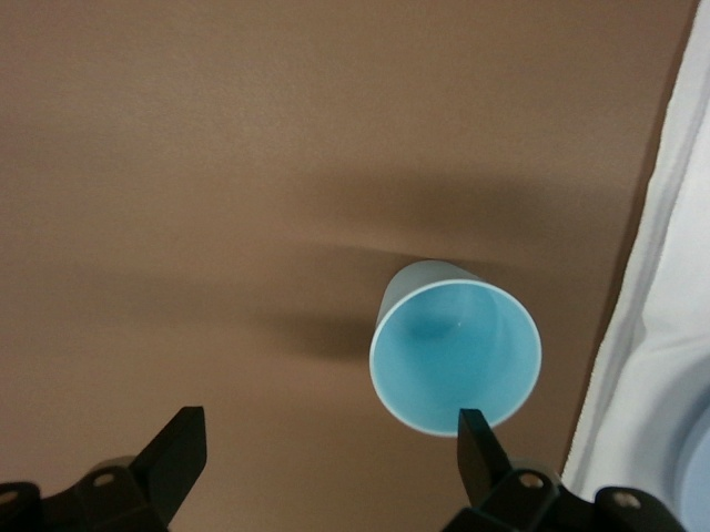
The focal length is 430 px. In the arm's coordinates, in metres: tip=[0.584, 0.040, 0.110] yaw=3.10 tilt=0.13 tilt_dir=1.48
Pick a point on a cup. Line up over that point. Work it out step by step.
Cup: pixel (455, 346)
Going straight down, the gripper lands at: (343, 331)
Offset right in the picture ≈ 0.068 m
Offset up in the picture ≈ -0.007 m
Picture right, in the arm's axes = (cos(yaw), sin(yaw)) = (cos(3.10), sin(3.10)) = (-0.999, 0.042)
Picture up, in the arm's axes = (-sin(yaw), cos(yaw)) = (-0.042, -0.999)
Move = offset right * picture right + offset up * picture up = 0.068 * (-0.999, 0.042) + (-0.007) * (-0.042, -0.999) = (-0.068, 0.010) m
Goal = tip + move = (0.584, 0.040) + (-0.068, 0.010) = (0.516, 0.050) m
Length of the move = sqrt((-0.068)^2 + 0.010^2) = 0.069 m
Already lined up (within 0.02 m)? 0.069 >= 0.02, so no
